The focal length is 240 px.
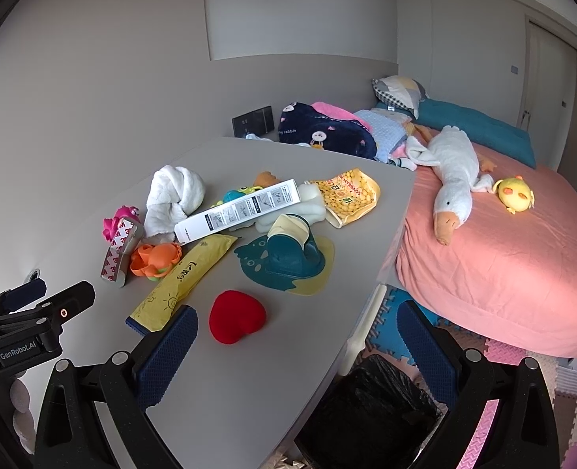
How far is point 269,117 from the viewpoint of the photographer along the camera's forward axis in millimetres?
721

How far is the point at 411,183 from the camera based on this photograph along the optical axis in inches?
14.06

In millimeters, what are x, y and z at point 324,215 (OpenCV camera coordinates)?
(40, -21, 271)

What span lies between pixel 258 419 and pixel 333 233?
209 millimetres

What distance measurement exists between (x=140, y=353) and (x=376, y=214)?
296mm

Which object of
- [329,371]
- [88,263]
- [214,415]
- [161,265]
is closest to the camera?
[214,415]

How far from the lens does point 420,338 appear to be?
80mm

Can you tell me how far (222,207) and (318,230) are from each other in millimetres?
114

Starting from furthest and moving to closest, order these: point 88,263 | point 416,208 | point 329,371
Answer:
point 416,208
point 88,263
point 329,371

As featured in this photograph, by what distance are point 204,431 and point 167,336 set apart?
0.387 ft

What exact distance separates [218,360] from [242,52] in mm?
718

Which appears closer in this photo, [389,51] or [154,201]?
[154,201]

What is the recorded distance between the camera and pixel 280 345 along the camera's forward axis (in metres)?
0.183

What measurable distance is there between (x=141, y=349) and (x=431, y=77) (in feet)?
10.067

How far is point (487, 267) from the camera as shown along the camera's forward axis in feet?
2.035

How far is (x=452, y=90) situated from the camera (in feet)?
6.188

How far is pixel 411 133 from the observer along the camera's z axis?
1.287m

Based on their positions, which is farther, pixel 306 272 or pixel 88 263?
pixel 88 263

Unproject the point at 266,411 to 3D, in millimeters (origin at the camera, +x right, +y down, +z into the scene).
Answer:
(-17, 128, 141)

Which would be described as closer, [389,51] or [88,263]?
[88,263]

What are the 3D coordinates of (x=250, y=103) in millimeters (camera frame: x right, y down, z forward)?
(-116, -390, 644)

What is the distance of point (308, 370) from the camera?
0.165 m

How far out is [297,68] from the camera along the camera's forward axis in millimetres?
755
